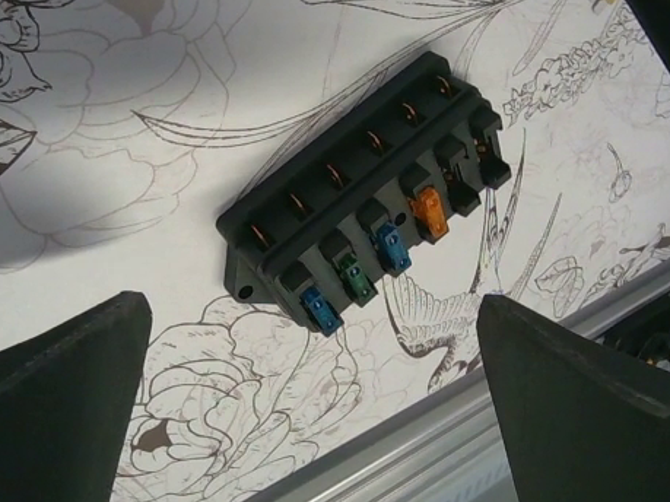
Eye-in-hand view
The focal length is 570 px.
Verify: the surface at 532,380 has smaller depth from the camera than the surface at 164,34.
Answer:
yep
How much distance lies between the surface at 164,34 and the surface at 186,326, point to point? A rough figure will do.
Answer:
10 centimeters
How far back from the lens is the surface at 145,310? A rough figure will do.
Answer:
15 centimeters
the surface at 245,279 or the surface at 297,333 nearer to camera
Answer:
the surface at 245,279
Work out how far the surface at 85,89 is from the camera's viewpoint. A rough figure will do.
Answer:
14 centimeters
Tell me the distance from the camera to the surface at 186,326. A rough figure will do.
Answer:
19 centimeters
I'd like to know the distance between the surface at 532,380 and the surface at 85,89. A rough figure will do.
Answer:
12 centimeters
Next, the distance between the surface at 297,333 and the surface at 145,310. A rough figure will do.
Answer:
9 centimeters
